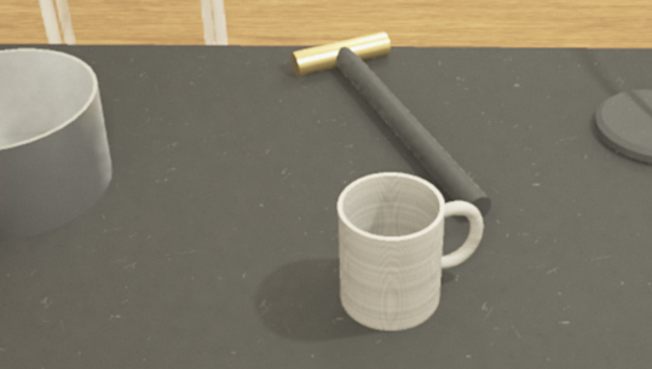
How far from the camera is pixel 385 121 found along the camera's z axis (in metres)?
0.92

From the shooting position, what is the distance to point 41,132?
0.93 metres

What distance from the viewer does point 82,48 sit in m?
1.07

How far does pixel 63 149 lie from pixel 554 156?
45.3 centimetres

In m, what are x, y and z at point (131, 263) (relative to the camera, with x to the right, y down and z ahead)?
(-0.163, 0.066, 0.777)

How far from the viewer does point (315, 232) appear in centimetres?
80.0

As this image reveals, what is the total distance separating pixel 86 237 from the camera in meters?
0.81

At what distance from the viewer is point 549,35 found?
274.4 centimetres

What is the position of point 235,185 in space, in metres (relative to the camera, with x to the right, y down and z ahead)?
(-0.084, 0.001, 0.857)

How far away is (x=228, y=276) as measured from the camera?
2.493 ft

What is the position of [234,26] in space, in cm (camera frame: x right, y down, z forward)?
(-28.6, -49.3, 284.7)

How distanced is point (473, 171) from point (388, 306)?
222 mm

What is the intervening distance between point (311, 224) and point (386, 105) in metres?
0.17

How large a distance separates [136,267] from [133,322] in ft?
0.21

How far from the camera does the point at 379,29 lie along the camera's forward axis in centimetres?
280.3

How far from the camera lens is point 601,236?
783 millimetres
